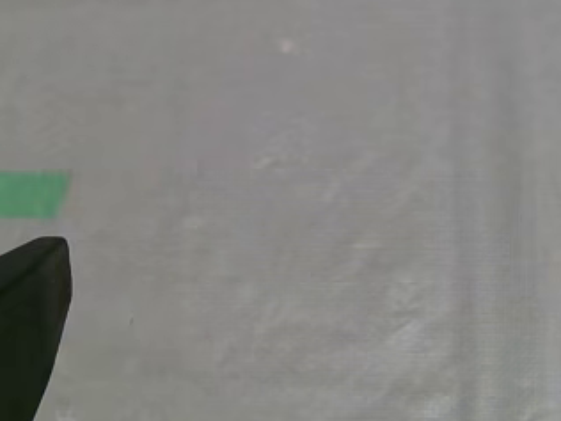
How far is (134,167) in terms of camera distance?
11.16 inches

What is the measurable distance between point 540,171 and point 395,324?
8.7 cm

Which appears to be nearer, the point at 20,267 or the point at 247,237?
the point at 20,267

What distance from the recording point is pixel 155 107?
28.2 cm

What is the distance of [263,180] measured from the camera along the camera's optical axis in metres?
0.284

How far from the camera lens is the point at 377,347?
0.288 metres

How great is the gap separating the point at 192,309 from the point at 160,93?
91 mm

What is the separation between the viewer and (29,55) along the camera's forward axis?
28.0 cm

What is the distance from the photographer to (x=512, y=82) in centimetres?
28.1

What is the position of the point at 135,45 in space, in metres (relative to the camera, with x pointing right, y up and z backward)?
(-0.061, 0.069, -0.280)

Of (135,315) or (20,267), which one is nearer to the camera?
(20,267)

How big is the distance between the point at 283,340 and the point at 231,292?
2.9cm

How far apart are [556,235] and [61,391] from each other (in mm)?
214

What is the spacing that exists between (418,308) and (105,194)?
5.41 inches

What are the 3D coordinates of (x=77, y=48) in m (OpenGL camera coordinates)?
(-0.085, 0.068, -0.280)

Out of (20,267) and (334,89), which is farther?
(334,89)

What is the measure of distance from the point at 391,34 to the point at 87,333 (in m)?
0.176

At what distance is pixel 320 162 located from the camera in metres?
0.283

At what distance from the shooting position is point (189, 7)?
279 mm

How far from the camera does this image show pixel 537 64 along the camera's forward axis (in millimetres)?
280

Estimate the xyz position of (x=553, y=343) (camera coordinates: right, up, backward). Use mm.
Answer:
(114, -55, -293)
